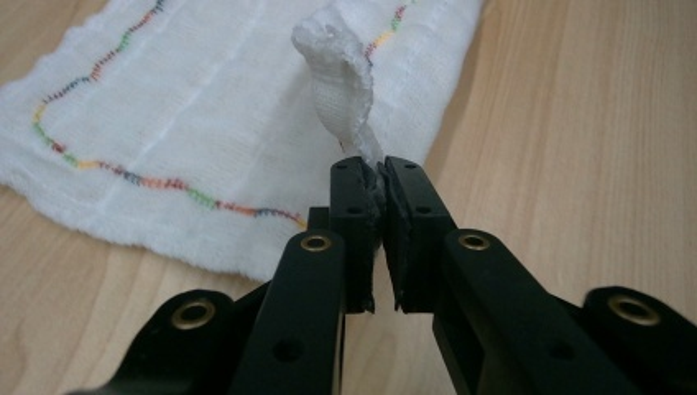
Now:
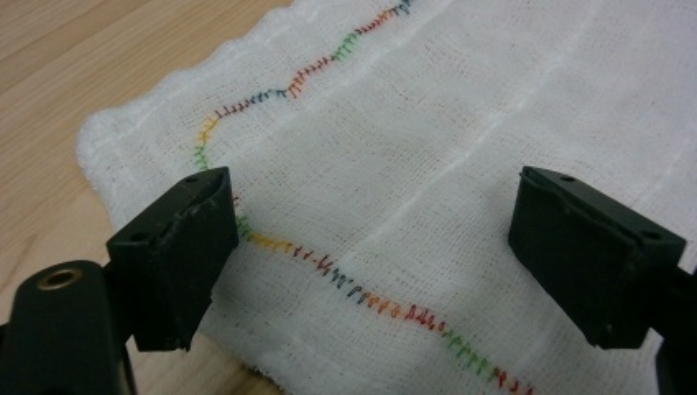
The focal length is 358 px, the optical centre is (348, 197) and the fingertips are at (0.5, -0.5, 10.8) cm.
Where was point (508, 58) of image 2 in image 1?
[222, 27]
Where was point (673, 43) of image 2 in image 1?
out of view
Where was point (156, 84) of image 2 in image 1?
out of view
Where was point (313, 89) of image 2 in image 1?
[106, 72]
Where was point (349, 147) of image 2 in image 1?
[130, 100]
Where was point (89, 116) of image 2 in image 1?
out of view
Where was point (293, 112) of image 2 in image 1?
[95, 89]
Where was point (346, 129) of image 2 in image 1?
[128, 90]
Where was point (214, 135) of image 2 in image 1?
[44, 114]
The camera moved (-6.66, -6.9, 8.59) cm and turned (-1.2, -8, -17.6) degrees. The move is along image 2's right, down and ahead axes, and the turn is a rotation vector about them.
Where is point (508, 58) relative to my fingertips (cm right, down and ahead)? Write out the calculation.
Same point in image 1: (222, 27)
Lens distortion: small
Without the rotation = (222, 27) rotated by (1.2, 8, 17.6) degrees = (331, 0)
Shift in x = 331 - 508 = -177 px
Pixels from centre = 331 - 348 = -17 px
Depth = (focal length * move right - pixels from centre * move ahead) / shift = (358 * (-6.66) - (-17) * 8.59) / (-177) = (-2384.28 - (-146.03)) / (-177) = -2238.25 / (-177) = 12.6 cm
Right of the camera = (x - centre x) * depth / focal length = (508 - 348) * 12.6 / 358 = 5.6 cm
Down from the camera = (y - centre y) * depth / focal length = (58 - 197) * 12.6 / 358 = -4.9 cm
Offset = (right, down, depth) - fingertips = (5.6, -4.9, 12.6) - (0.5, -0.5, 10.8) = (5.1, -4.4, 1.8) cm
If I closed now, would that point be between the fingertips? no
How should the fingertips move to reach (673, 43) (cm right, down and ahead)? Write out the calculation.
Same point in image 1: out of view, so can't triangulate
Depth by eye ~ 13.4 cm
Right of the camera = (x - centre x) * depth / focal length = (673 - 348) * 13.4 / 358 = 12.2 cm
Down from the camera = (y - centre y) * depth / focal length = (43 - 197) * 13.4 / 358 = -5.8 cm
Offset = (right, down, depth) - fingertips = (12.2, -5.8, 13.4) - (0.5, -0.5, 10.8) = (11.7, -5.3, 2.6) cm
If I closed now, would that point be between the fingertips? no
